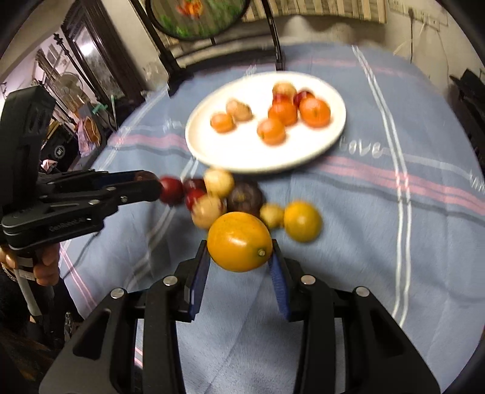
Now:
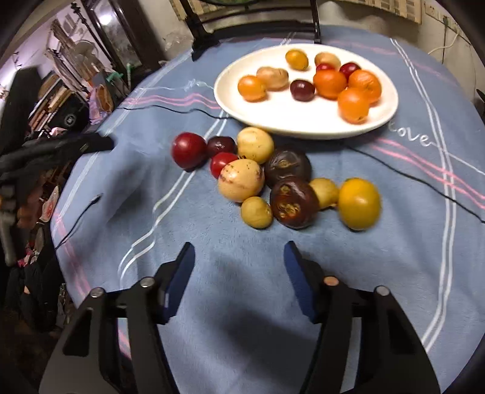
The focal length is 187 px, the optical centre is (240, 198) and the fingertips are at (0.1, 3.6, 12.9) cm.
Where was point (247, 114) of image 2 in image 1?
[212, 156]
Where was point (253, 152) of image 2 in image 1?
[217, 190]
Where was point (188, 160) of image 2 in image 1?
[169, 198]
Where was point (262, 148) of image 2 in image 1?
[223, 187]
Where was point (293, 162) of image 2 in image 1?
[247, 196]
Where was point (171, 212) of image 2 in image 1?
[161, 240]
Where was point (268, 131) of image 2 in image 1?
[229, 171]
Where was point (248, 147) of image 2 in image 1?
[213, 187]
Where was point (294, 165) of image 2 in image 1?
[247, 198]
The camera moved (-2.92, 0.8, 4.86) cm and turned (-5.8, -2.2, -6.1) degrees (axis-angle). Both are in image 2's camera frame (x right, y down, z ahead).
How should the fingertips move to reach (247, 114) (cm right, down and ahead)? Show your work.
Match in image 1: (212, 156)
Lens distortion: too large to triangulate
Estimated depth: about 21.6 cm
Right of the camera: about 0.9 cm
Down from the camera: about -10.4 cm
From the fingertips = (right, down, depth) - fingertips = (0.9, -10.4, 21.6) - (0.1, 3.6, 12.9) = (0.8, -14.0, 8.7) cm
Between the fingers? no
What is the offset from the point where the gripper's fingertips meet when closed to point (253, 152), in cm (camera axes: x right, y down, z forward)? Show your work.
Match in image 1: (217, 190)
Lens distortion: small
Corrected for the turn = (217, 190) rotated by (5.8, 2.2, 6.1) degrees = (226, 169)
Shift in x = 226 - 253 = -27 px
Pixels from centre = 226 - 240 = -14 px
Depth = (focal length * move right - pixels from centre * move ahead) / shift = (187 * (-2.92) - (-14) * 4.86) / (-27) = (-546.04 - (-68.04)) / (-27) = -478 / (-27) = 17.7 cm
Right of the camera = (x - centre x) * depth / focal length = (253 - 240) * 17.7 / 187 = 1.2 cm
Down from the camera = (y - centre y) * depth / focal length = (152 - 198) * 17.7 / 187 = -4.4 cm
From the fingertips = (right, down, depth) - fingertips = (1.2, -4.4, 17.7) - (0.1, 3.6, 12.9) = (1.1, -8.0, 4.8) cm
Between the fingers? no
